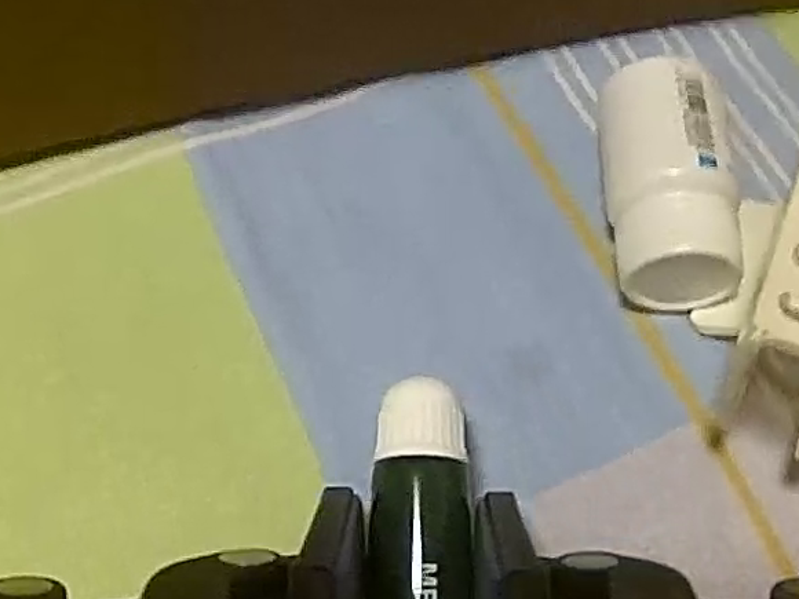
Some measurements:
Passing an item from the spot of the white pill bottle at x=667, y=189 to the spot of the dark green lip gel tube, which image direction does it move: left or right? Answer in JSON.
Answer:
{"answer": "left"}
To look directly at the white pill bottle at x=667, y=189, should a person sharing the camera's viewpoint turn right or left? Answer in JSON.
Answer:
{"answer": "right"}
